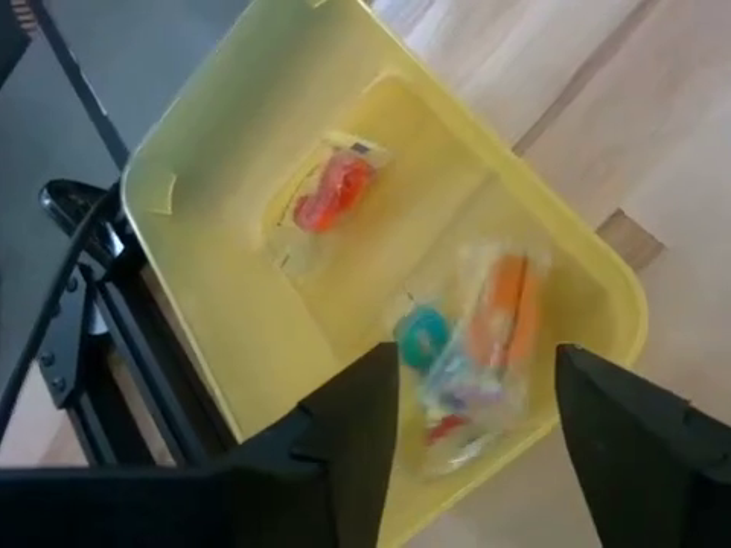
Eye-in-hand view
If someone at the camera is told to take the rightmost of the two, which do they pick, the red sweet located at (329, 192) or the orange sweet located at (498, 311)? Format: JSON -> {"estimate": "the orange sweet"}
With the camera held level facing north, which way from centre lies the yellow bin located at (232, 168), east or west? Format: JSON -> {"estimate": "west"}
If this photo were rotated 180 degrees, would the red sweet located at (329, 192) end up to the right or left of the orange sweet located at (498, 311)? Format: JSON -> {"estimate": "right"}
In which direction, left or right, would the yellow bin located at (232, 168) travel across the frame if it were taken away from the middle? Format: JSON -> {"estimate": "left"}
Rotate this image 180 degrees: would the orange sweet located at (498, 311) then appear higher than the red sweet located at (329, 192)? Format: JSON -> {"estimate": "yes"}
